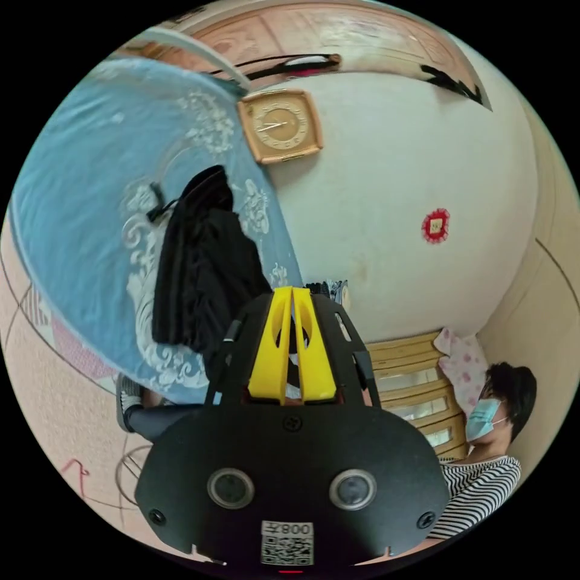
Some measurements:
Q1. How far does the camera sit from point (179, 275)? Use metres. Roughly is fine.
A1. approximately 0.27 metres

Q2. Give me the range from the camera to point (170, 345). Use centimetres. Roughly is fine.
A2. approximately 25 centimetres

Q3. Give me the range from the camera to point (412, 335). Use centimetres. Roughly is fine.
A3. approximately 203 centimetres

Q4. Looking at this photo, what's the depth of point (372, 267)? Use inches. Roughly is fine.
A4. approximately 53 inches

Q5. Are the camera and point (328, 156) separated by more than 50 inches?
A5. no

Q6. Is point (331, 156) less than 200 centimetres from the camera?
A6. yes

